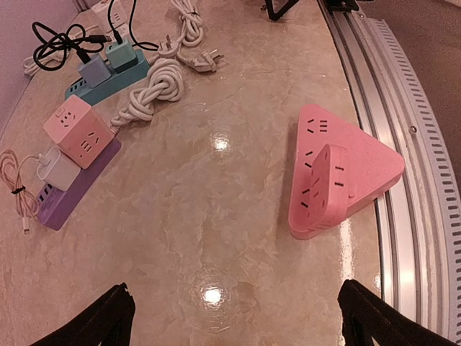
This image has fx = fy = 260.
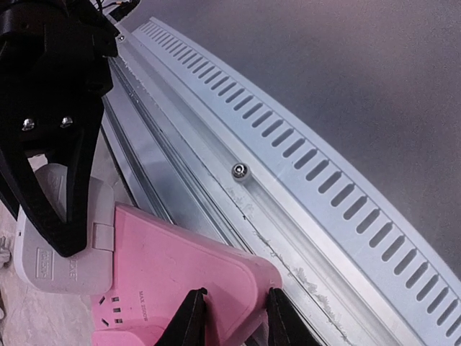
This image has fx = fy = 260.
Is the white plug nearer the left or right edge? left
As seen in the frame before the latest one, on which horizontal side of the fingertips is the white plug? left
